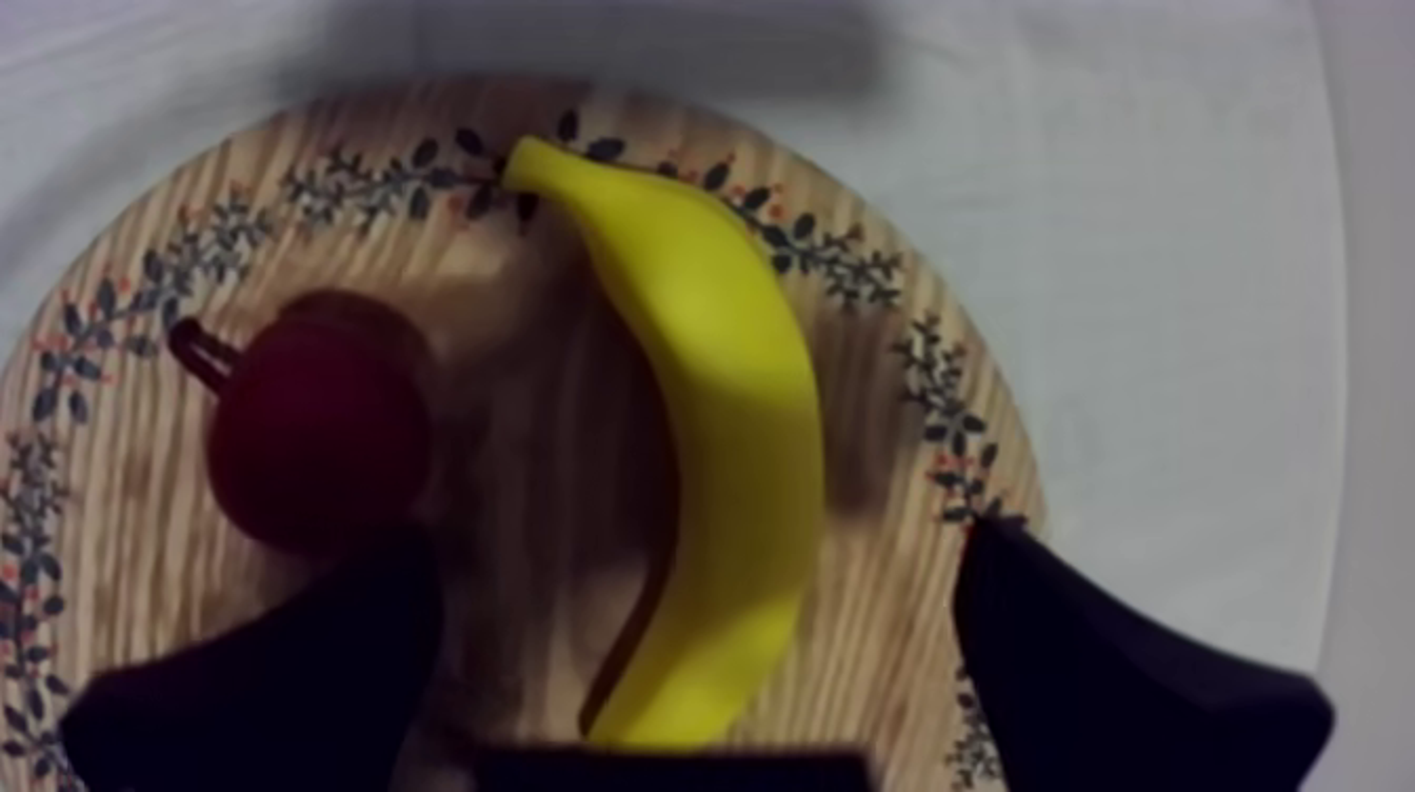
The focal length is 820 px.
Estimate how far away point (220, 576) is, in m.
0.16
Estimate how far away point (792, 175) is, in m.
0.19
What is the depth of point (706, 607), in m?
0.17
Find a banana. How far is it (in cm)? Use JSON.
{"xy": [681, 264], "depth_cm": 15.9}
